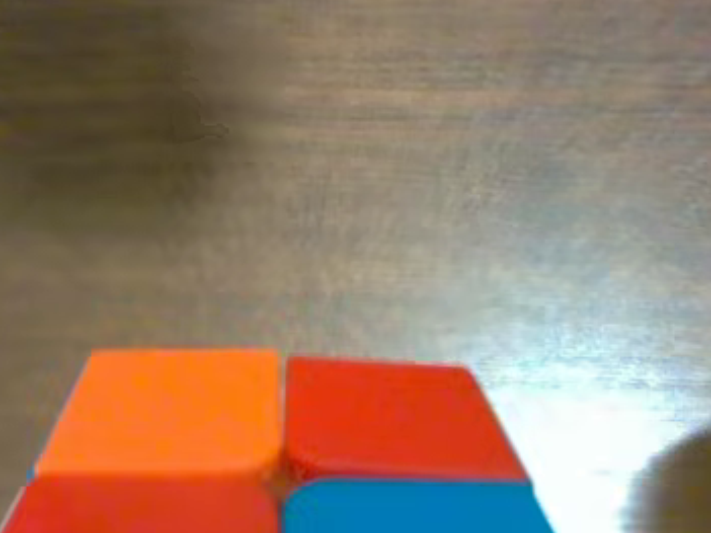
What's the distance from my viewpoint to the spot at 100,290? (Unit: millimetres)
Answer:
Roughly 150 mm.
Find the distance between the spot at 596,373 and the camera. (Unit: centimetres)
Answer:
Maybe 16.8 cm.
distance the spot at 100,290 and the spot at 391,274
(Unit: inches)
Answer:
Roughly 2.7 in in a straight line.
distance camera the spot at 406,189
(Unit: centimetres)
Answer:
Maybe 15.0 cm.
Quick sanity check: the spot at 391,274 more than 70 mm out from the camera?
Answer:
yes
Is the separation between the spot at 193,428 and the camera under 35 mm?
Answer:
no
